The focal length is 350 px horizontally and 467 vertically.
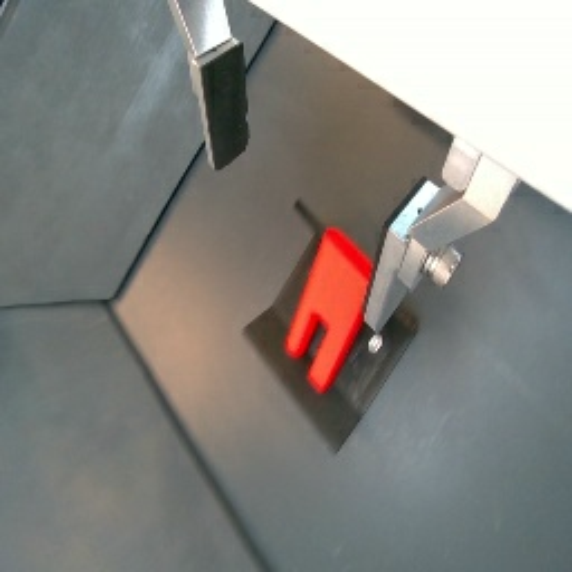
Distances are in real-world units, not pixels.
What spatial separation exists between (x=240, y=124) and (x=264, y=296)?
0.225 meters

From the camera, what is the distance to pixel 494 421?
0.284 metres

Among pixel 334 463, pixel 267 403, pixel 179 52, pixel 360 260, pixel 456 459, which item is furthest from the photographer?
pixel 179 52

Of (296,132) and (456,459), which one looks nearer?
(456,459)

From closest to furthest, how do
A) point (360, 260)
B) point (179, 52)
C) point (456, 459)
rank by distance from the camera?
point (360, 260) < point (456, 459) < point (179, 52)

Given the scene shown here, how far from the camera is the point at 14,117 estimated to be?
0.367m

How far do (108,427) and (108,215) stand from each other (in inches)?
7.21

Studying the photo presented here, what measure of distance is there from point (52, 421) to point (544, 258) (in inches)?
18.83

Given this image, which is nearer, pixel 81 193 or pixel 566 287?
pixel 566 287

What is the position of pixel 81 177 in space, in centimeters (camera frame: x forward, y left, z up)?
(39.6, 22.7, 9.3)

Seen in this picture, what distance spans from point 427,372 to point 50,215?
0.424 m

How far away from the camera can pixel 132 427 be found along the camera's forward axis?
1.227 feet

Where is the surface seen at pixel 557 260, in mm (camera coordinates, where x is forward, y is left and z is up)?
(281, -227, 16)

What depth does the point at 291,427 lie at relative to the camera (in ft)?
1.132

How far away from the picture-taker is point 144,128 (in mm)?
396

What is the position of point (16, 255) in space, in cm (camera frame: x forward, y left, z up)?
(40.4, 30.7, 2.7)

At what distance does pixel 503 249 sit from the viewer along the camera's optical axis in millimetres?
296

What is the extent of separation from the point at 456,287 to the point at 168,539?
0.318 metres

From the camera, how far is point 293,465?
34.0cm

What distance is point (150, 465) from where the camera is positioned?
1.173 feet

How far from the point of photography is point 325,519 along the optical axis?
0.324m

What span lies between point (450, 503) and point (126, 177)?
41.4 centimetres

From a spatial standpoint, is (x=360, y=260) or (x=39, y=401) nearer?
(x=360, y=260)
